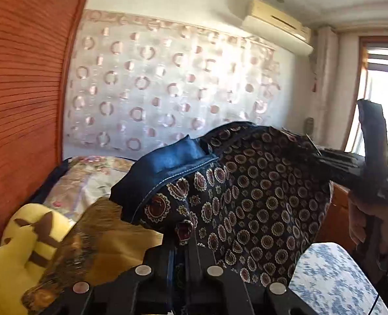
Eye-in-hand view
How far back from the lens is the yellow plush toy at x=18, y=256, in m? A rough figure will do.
Its depth is about 0.23 m.

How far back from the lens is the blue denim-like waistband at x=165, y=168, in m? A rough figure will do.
Its depth is about 0.14 m.

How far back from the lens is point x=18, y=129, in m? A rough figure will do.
Its depth is about 0.54 m.

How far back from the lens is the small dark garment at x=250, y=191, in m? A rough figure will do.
Its depth is about 0.19 m.

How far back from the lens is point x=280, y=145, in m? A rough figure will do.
Its depth is about 0.24 m.

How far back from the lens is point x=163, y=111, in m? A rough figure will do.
Its depth is about 1.93 m.

